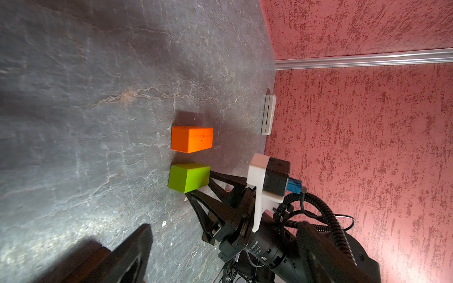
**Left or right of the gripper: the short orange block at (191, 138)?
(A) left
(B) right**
A

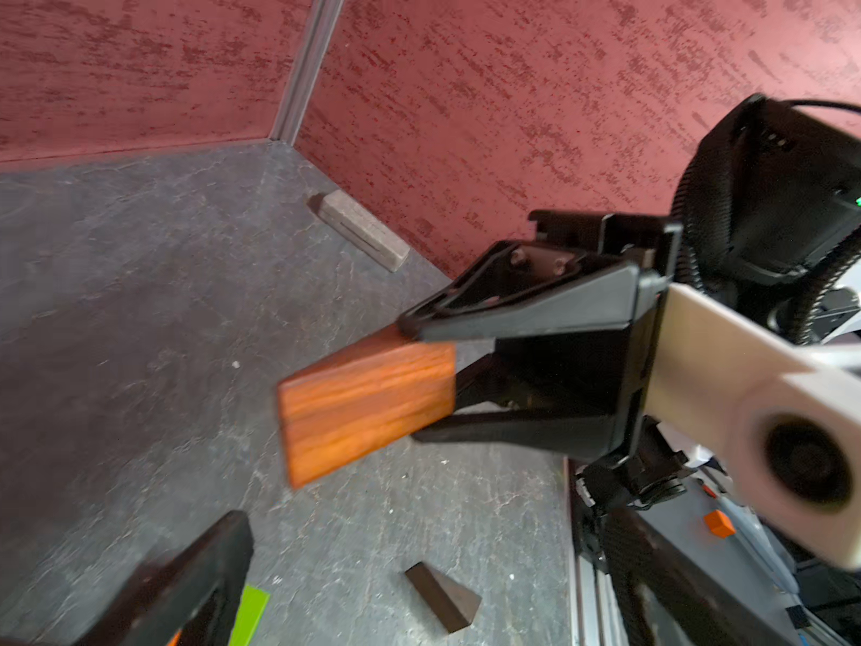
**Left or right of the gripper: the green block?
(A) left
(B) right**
A

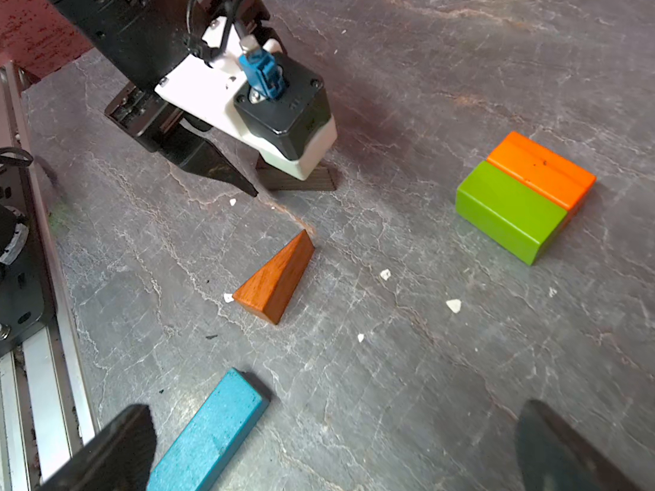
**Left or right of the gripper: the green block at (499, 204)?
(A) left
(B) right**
B

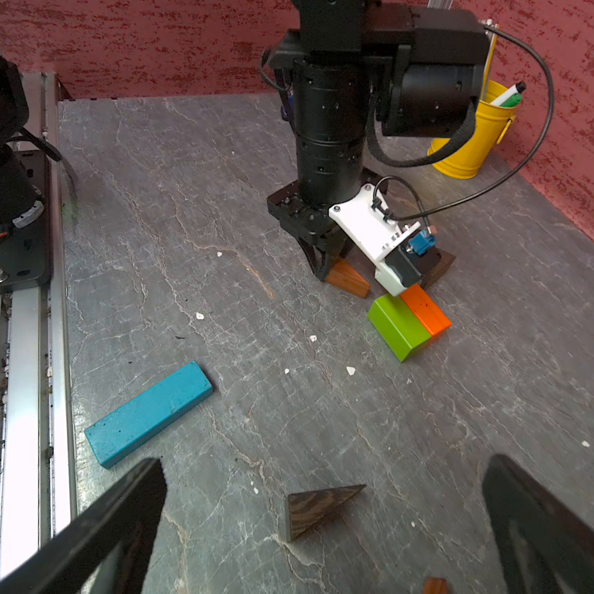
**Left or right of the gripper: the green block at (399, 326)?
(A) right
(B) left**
A

